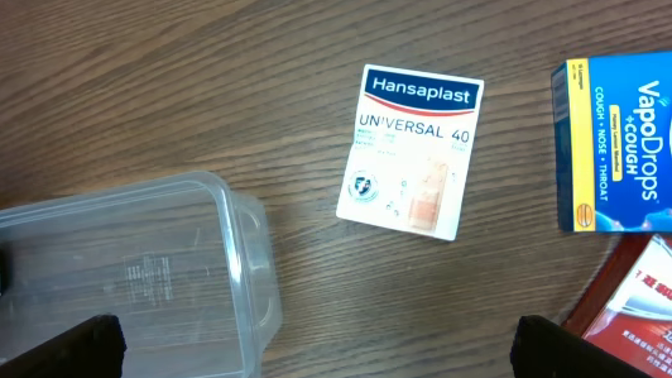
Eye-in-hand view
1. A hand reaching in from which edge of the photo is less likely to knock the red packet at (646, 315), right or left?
left
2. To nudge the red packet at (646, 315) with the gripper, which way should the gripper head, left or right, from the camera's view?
right
